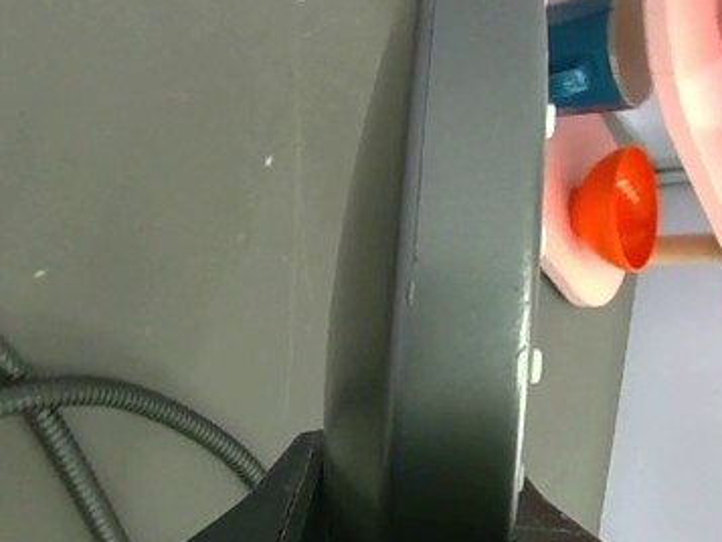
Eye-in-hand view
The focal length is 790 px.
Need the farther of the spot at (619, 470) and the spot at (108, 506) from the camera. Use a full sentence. Looking at the spot at (619, 470) and the spot at (108, 506), the one further back is the spot at (619, 470).
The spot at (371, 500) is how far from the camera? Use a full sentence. The spot at (371, 500) is at a depth of 83 mm.
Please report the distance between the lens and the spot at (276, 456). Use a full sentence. The photo places the spot at (276, 456) at a depth of 477 mm.
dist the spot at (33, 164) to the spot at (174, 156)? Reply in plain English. Straight-line distance, the spot at (33, 164) to the spot at (174, 156): 79 mm.
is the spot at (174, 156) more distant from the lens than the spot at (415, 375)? yes
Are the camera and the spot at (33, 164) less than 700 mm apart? yes
